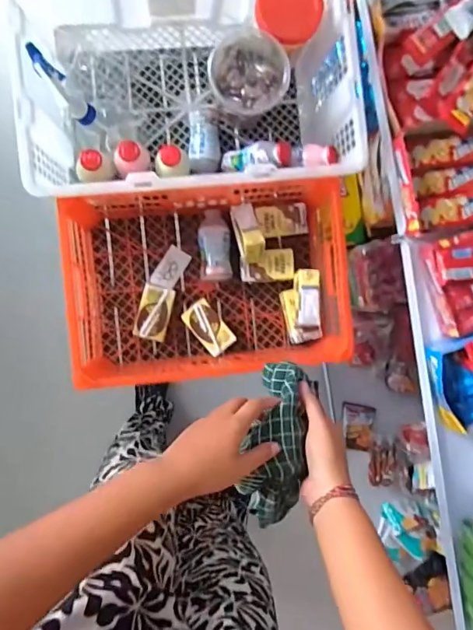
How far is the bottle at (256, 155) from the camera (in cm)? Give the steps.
Opposite edges: (222, 159), (291, 153)
Real size ≈ 11.0 cm
Apparent size = sqrt((291 - 222)^2 + (159 - 153)^2) = 69 px
Focal length ≈ 460 px
Depth = focal length * real size / apparent size = 460 * 11.0 / 69 = 73.3 cm
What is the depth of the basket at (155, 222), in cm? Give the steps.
Opposite edges: (63, 294), (347, 270)
Real size ≈ 44.5 cm
Apparent size = sqrt((347 - 63)^2 + (294 - 270)^2) = 285 px
Depth = focal length * real size / apparent size = 460 * 44.5 / 285 = 71.8 cm
